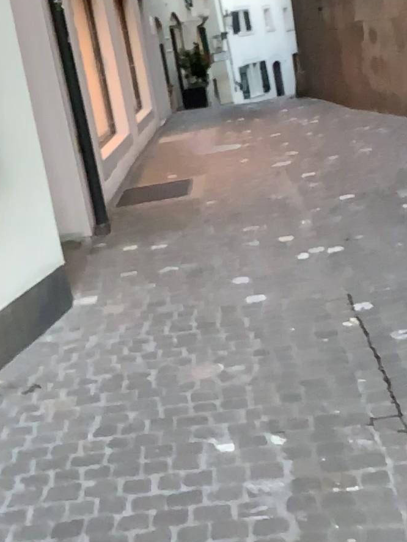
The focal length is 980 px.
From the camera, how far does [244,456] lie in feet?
10.1

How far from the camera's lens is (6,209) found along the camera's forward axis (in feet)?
14.6

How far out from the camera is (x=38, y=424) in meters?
3.55

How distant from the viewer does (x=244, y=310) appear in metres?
4.56

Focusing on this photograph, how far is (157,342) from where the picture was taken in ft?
14.1

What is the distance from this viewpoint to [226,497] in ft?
9.31
